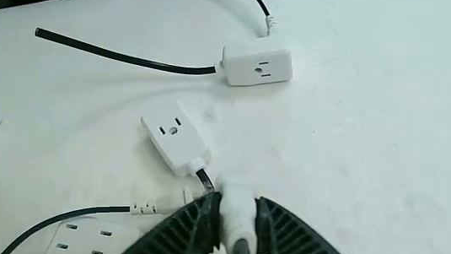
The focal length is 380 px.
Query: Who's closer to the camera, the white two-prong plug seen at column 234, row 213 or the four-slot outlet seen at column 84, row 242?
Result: the white two-prong plug
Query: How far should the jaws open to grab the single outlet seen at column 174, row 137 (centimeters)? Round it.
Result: ~3 centimeters
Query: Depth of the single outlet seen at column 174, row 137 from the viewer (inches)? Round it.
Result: ~10 inches
